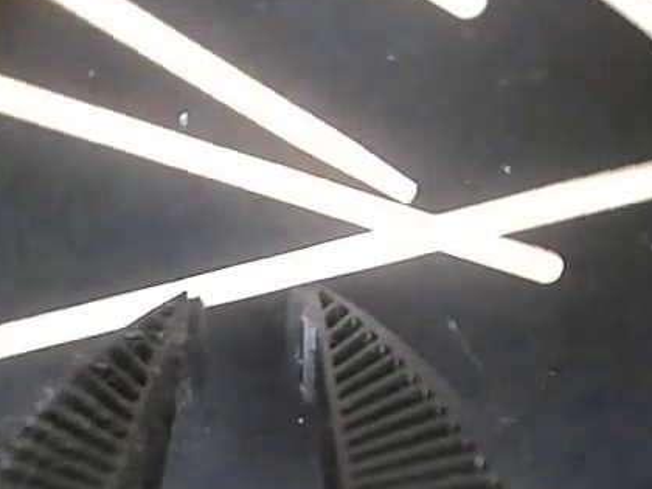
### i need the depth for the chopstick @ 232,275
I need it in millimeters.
130 millimeters

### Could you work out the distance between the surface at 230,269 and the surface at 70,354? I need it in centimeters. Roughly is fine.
4 centimeters

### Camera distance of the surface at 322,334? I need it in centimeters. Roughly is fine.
11 centimeters

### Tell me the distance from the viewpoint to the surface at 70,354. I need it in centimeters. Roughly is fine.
13 centimeters

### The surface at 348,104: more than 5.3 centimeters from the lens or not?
Yes

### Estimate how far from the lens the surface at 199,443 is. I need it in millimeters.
145 millimeters

